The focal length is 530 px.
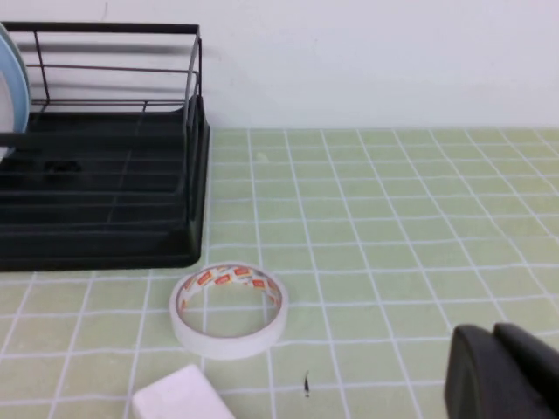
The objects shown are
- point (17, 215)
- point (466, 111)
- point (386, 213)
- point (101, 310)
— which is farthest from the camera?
point (466, 111)

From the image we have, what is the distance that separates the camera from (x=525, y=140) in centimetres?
77.1

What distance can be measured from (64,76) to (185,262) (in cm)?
37.2

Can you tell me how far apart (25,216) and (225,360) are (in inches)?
9.81

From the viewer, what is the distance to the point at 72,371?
0.40 metres

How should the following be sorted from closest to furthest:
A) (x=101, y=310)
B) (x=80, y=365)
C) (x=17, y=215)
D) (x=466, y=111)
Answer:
(x=80, y=365)
(x=101, y=310)
(x=17, y=215)
(x=466, y=111)

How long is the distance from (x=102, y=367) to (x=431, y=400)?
9.81 inches

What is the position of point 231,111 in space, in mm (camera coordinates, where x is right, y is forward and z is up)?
(-65, 756, 158)

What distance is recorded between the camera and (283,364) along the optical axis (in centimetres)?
41.6

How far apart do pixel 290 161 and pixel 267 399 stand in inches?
14.44

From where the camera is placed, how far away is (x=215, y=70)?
2.366ft

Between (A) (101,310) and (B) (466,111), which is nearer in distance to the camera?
(A) (101,310)

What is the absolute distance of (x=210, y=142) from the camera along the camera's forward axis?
0.72 metres

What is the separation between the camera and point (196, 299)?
47.2cm

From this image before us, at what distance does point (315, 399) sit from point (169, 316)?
14.4 centimetres

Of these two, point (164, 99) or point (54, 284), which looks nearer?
point (54, 284)

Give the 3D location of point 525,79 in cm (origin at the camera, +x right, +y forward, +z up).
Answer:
(35.6, 76.8, 20.4)

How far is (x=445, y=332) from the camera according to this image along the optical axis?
45.6 cm

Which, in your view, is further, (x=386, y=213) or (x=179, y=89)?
(x=179, y=89)

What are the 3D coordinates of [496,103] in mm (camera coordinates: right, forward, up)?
(321, 784, 174)

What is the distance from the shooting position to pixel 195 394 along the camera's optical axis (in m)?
0.35

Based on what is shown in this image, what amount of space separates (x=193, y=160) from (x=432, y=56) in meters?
0.39

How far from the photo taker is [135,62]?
0.71 meters
